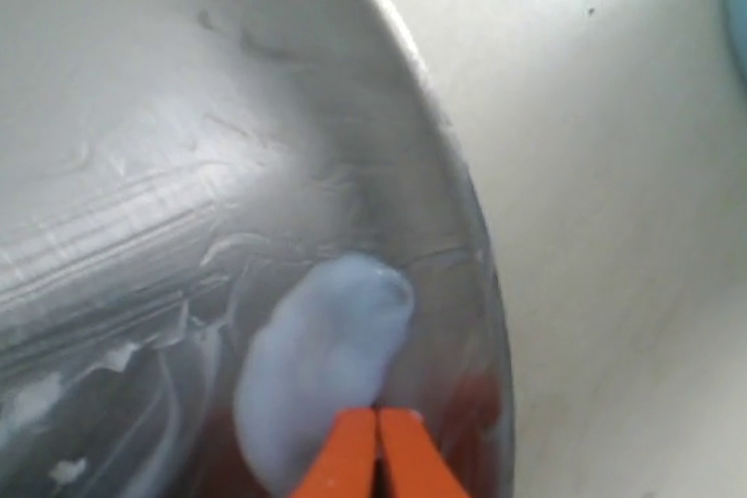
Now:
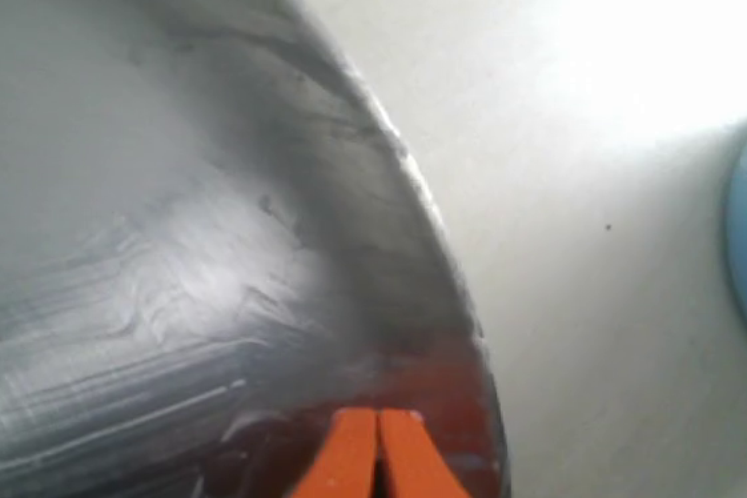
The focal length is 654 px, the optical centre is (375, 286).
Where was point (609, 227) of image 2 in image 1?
[592, 11]
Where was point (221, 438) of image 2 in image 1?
[201, 263]
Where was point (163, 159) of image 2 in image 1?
out of view
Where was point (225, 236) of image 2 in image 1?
[168, 57]
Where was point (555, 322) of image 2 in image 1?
[542, 122]
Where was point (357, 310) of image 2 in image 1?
[321, 124]
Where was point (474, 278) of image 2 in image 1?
[447, 82]
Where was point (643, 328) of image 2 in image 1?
[641, 119]
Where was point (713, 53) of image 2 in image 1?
out of view
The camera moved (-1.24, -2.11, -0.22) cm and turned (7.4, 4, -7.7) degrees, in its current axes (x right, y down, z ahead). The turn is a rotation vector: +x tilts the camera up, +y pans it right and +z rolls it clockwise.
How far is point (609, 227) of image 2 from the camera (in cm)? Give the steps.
Same point in image 1: (592, 11)
Lens distortion: small
Corrected for the turn = (592, 11) rotated by (-7.4, -4, 7.7) degrees = (562, 136)
Parallax in y = 136 − 227 = -91 px
Pixels from centre = 136 − 286 = -150 px
Depth = (focal length × move down − pixels from centre × move ahead) / parallax = (654 × (-2.11) − (-150) × (-0.22)) / (-91) = (-1379.94 − 33) / (-91) = -1412.94 / (-91) = 15.5 cm
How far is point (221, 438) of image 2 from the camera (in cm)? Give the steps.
Same point in image 1: (201, 263)
Lens distortion: small
Corrected for the turn = (201, 263) rotated by (-7.4, -4, 7.7) degrees = (150, 321)
Parallax in y = 321 − 438 = -117 px
Pixels from centre = 321 − 286 = 35 px
Depth = (focal length × move down − pixels from centre × move ahead) / parallax = (654 × (-2.11) − 35 × (-0.22)) / (-117) = (-1379.94 − (-7.7)) / (-117) = -1372.24 / (-117) = 11.7 cm
